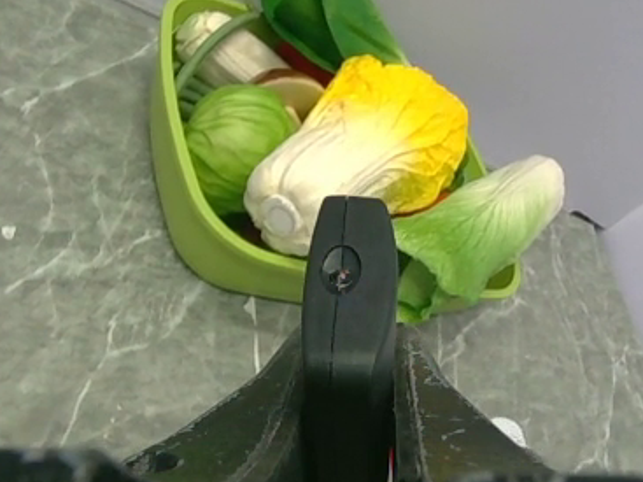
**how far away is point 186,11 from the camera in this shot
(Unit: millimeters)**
585 mm

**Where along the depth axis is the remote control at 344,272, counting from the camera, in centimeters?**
10.9 cm

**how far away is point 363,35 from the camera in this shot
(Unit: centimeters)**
60.8 cm

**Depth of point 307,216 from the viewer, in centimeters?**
44.7 cm

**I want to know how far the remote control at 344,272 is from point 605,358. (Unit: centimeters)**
80.0 cm

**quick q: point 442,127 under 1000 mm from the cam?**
yes

